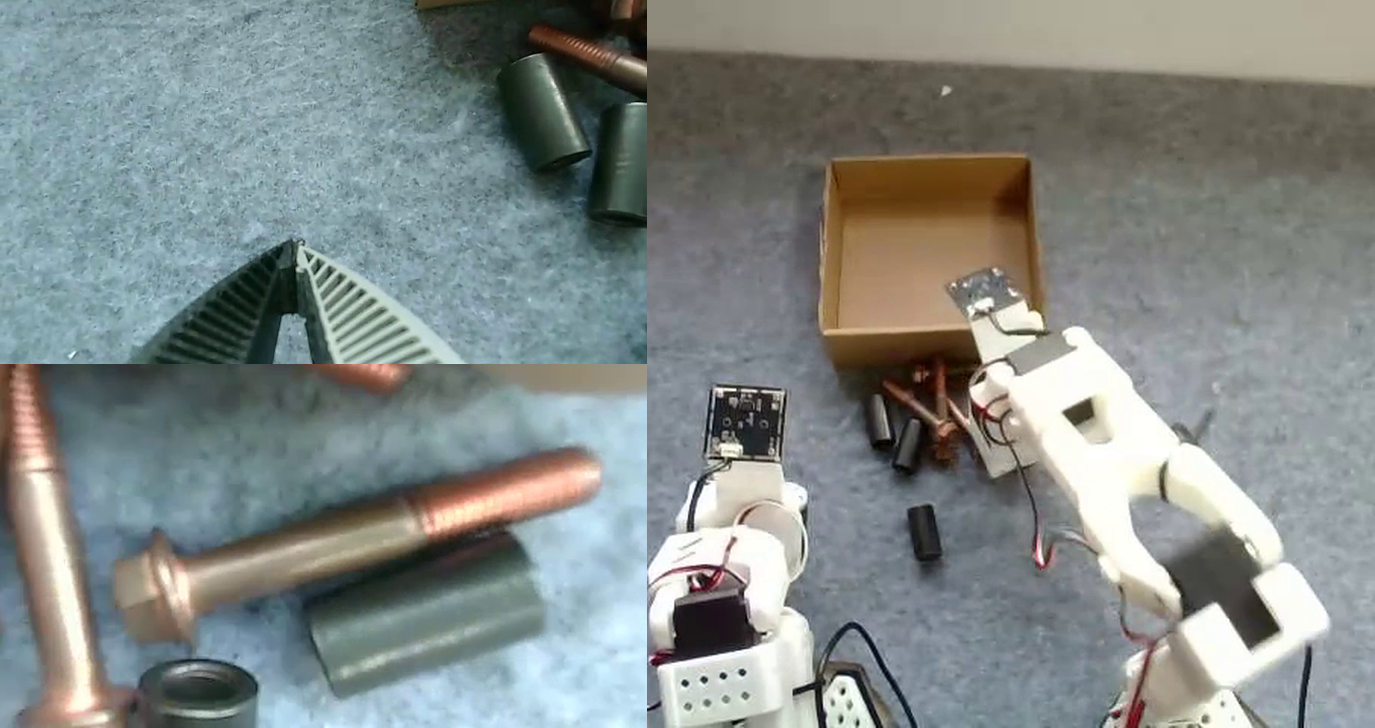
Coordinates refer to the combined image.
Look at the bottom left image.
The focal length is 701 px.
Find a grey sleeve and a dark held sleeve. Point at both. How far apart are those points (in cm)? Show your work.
Grey sleeve: at (426, 616), depth ≈ 11.5 cm
Dark held sleeve: at (199, 719), depth ≈ 10.1 cm
Offset in the image plane ≈ 4.0 cm
Depth offset = 11.5 − 10.1 = 1.4 cm
Distance = √(offset in the image plane² + depth offset²) = √(4.0² + 1.4²) = 4.2 cm
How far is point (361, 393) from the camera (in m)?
0.111
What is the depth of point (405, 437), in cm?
11.3
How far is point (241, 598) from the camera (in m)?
0.117
